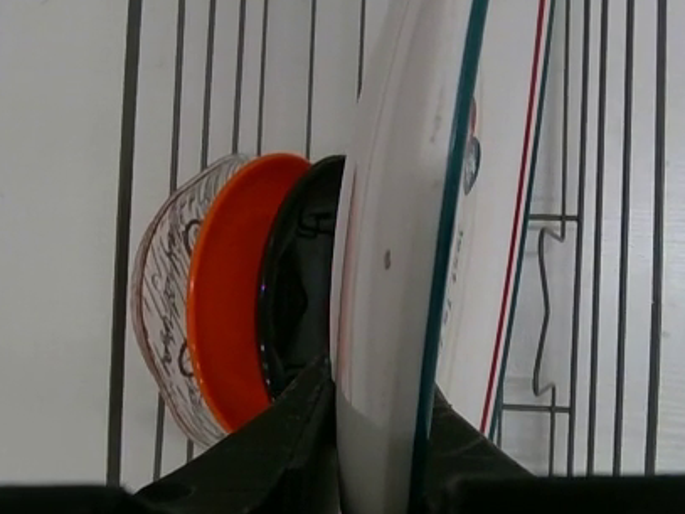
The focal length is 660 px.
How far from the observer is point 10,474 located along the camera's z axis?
0.449 meters

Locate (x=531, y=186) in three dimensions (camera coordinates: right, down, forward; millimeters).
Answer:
(114, -43, 394)

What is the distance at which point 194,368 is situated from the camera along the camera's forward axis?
28.3cm

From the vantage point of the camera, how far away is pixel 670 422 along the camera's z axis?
0.369m

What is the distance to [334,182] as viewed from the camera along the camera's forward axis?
12.43 inches

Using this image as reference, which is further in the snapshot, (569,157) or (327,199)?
(569,157)

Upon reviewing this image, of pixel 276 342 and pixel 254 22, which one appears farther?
pixel 254 22

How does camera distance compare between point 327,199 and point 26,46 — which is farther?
point 26,46

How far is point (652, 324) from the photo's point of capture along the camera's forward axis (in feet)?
1.231

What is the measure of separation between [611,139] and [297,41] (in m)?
0.206

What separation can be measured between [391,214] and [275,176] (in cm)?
23.9

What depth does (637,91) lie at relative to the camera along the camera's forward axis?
388 mm

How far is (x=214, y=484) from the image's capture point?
2.99 inches

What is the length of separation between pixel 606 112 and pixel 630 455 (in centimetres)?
20.6

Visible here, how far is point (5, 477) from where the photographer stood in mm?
450

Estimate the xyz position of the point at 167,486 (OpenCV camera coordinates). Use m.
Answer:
(-0.020, 0.026, 0.076)

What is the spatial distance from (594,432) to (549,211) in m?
0.135

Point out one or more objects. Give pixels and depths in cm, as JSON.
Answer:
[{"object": "dish rack", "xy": [626, 133], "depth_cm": 38.6}, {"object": "black plate", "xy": [298, 285], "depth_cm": 29.6}]
